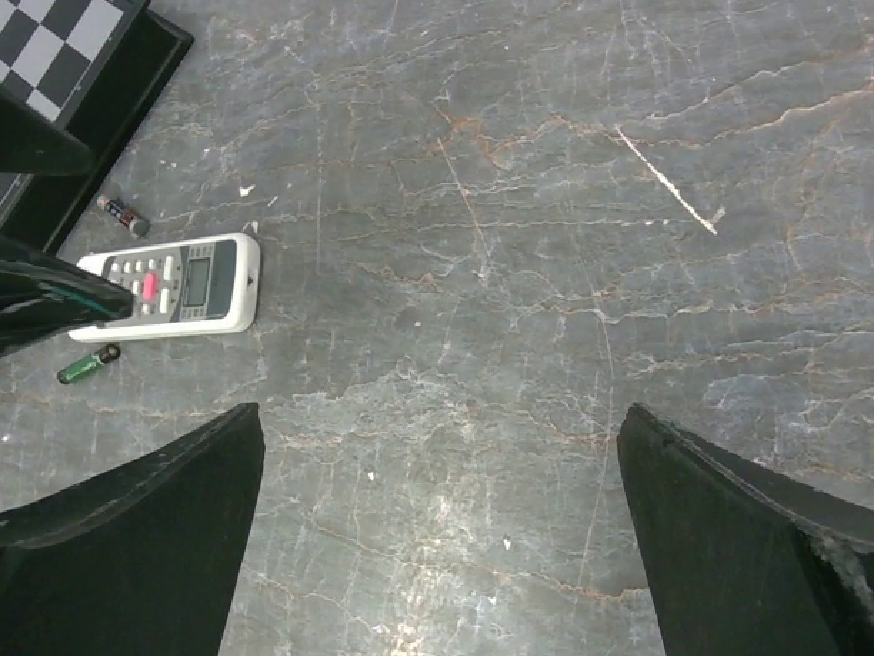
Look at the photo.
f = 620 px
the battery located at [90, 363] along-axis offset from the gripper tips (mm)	143
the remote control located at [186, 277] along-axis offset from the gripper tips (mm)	162
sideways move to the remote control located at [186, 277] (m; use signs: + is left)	0.142
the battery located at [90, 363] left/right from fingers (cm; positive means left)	21.3
